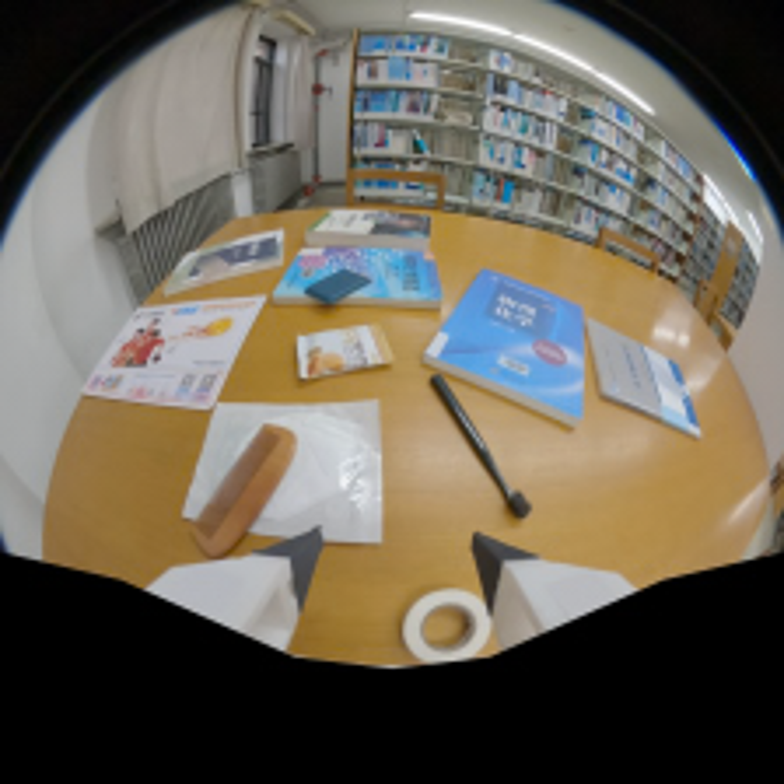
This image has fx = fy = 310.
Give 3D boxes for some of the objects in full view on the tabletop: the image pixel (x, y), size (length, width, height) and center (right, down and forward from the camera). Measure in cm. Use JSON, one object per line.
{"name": "black toothbrush", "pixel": [516, 502], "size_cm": [16.7, 1.5, 1.6], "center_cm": [8.0, 4.6, 27.8]}

